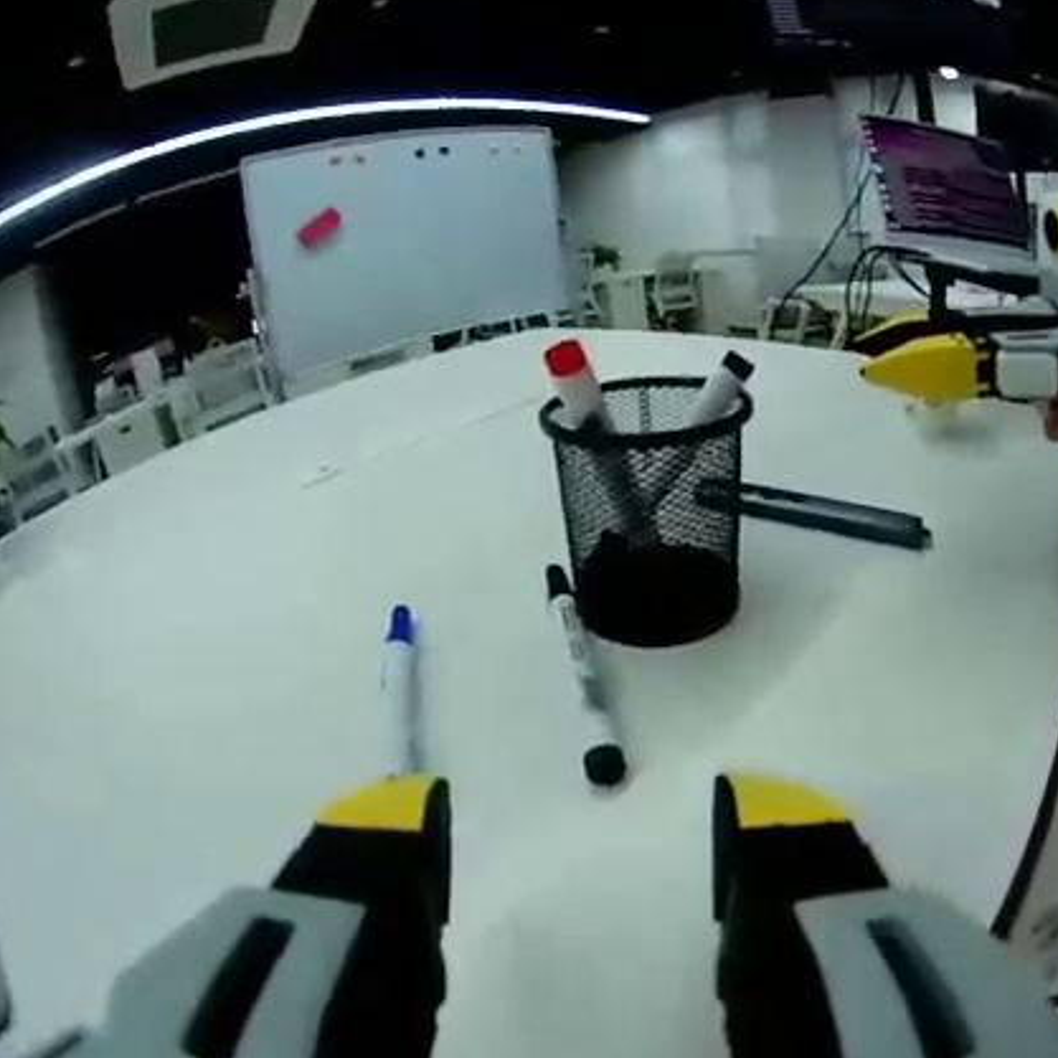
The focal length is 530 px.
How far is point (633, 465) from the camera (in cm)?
18.7
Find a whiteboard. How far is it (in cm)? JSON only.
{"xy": [445, 244], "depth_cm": 124.6}
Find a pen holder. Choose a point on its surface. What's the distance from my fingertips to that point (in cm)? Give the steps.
Where the fingertips would meet: pixel (571, 726), depth ~ 12.4 cm
Pen holder: pixel (653, 551), depth ~ 20.5 cm
Forward = object depth - fingertip depth = 20.5 - 12.4 = 8.1 cm
Right of the fingertips ~ 3.0 cm
Down from the fingertips ~ -3.9 cm
Straight-line distance = sqrt(forward**2 + right**2 + down**2) = sqrt(8.1**2 + 3.0**2 + (-3.9)**2) = 9.5 cm
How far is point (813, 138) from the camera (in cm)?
348.8
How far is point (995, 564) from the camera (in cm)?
23.0
